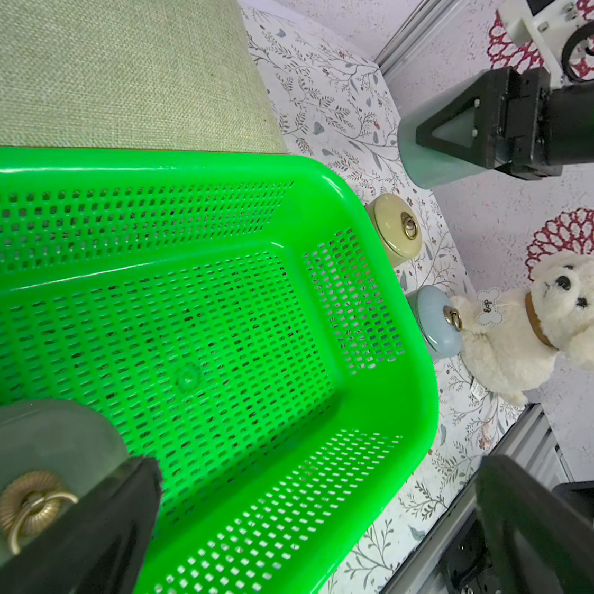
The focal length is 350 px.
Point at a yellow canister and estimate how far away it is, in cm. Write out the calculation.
Position in the image: (392, 218)
Edge pixels: (382, 194), (412, 258)
Size in pixels = sqrt((412 - 382)^2 + (258 - 194)^2) = 71 px
True size ≈ 7.7 cm
Distance from the camera = focal length * true size / size in pixels = 350 * 7.7 / 71 = 38.0 cm
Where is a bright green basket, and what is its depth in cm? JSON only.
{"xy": [181, 291], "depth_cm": 30.9}
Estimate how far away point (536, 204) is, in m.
0.652
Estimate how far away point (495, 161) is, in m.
0.288
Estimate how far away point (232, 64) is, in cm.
29.3
